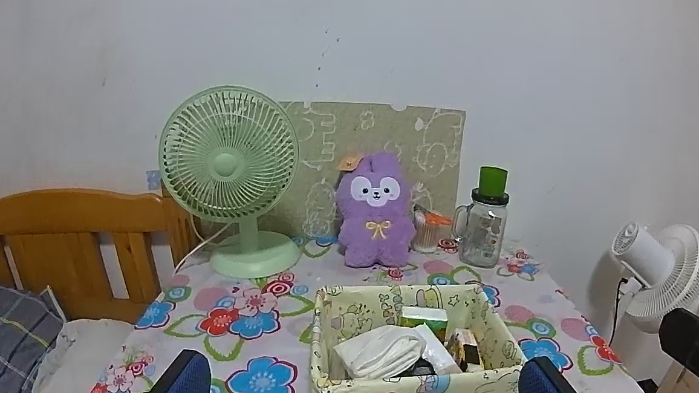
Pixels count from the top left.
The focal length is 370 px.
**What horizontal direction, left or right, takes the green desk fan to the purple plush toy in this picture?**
Right

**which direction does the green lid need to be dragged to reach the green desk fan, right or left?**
Left

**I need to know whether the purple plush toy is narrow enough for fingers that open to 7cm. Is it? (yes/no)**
No

